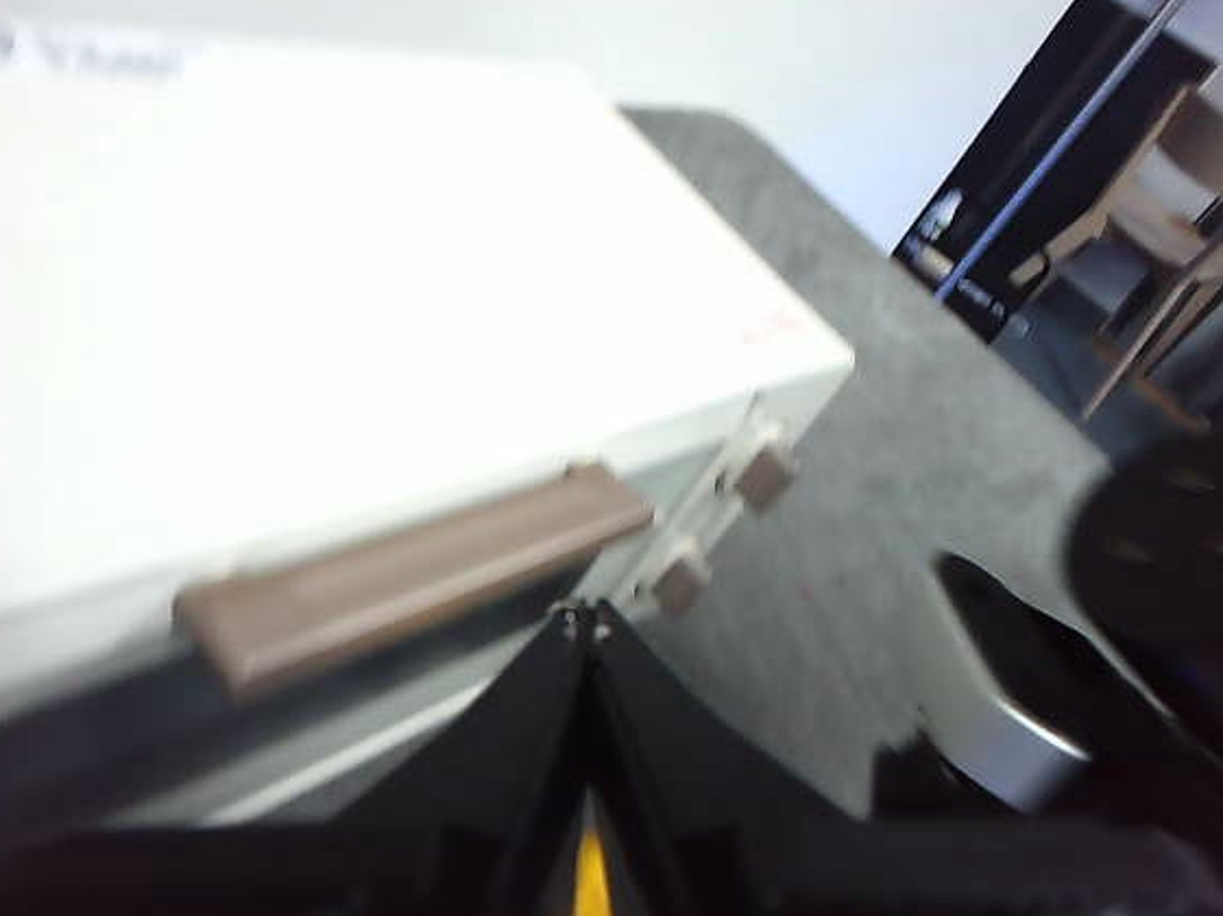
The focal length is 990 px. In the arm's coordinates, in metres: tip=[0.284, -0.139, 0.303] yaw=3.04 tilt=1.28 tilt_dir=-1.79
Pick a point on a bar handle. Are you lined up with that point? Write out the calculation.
Bar handle: at (419, 574)
Going straight down, the gripper lands: below the picture
Offset right in the picture ~ -0.009 m
Offset up in the picture ~ 0.095 m
Picture right, in the arm's axes = (cos(yaw), sin(yaw)) = (cos(3.04), sin(3.04)) = (-0.995, 0.101)
Picture up, in the arm's axes = (-sin(yaw), cos(yaw)) = (-0.101, -0.995)
Move = offset right * picture right + offset up * picture up = -0.009 * (-0.995, 0.101) + 0.095 * (-0.101, -0.995) = (-0.001, -0.095) m
Goal = tip + move = (0.284, -0.139) + (-0.001, -0.095) = (0.283, -0.234) m
Distance to move = sqrt((-0.001)**2 + (-0.095)**2) = 0.095 m
Lined up (within 0.02 m)? 0.095 >= 0.02, so no
